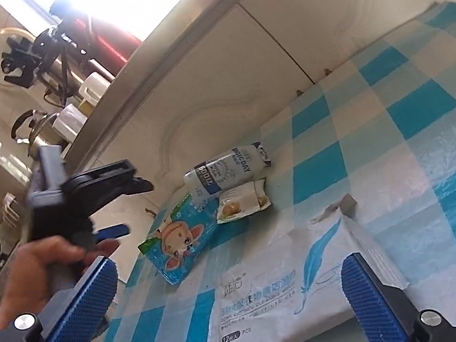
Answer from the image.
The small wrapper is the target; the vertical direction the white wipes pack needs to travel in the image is up.
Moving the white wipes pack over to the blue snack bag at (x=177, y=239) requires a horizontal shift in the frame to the left.
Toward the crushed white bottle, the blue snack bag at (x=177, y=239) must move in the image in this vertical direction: up.
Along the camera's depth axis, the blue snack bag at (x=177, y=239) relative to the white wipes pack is farther.
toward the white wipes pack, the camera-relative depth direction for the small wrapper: closer
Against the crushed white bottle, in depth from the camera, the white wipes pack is closer.
